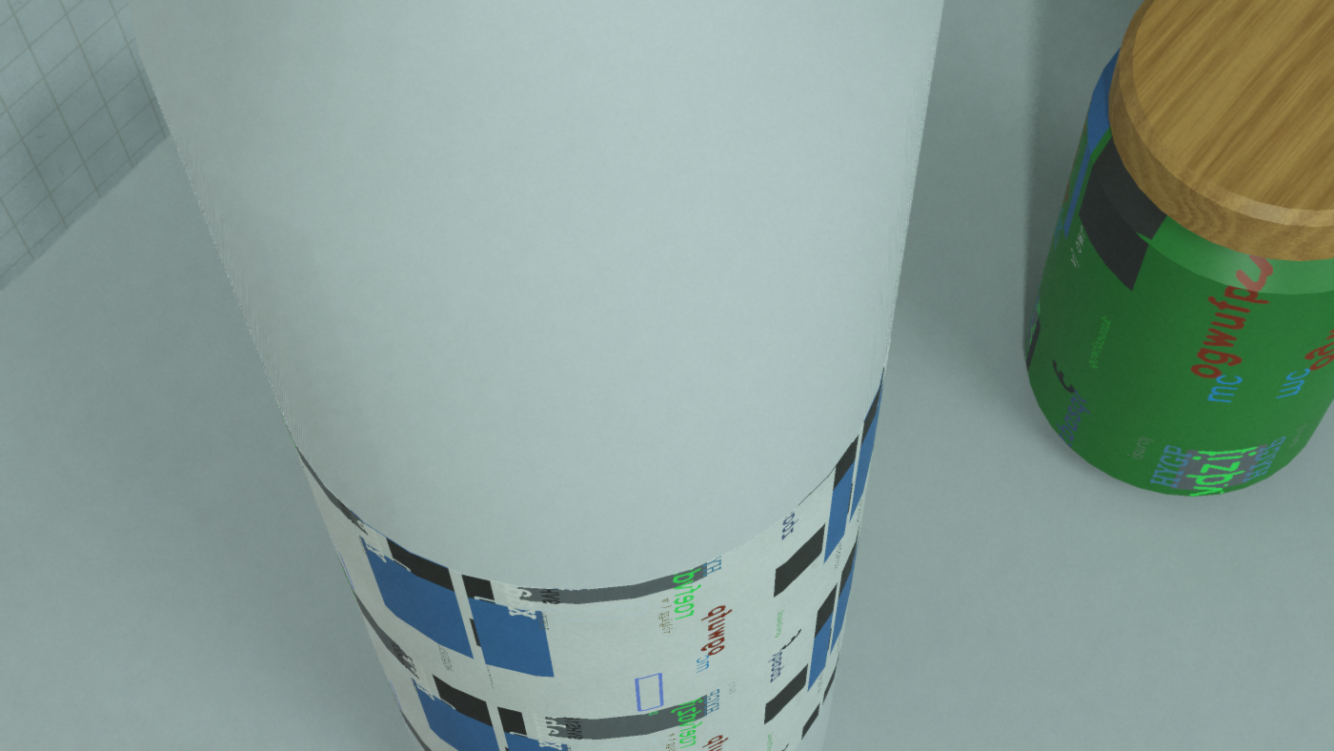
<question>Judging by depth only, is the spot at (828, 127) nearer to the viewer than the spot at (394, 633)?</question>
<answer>yes</answer>
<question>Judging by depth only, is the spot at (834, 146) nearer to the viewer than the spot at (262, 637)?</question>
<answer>yes</answer>
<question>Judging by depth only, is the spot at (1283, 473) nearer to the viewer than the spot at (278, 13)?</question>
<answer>no</answer>
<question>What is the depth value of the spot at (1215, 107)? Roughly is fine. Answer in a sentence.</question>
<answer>The spot at (1215, 107) appears at a camera distance of 36 cm.</answer>
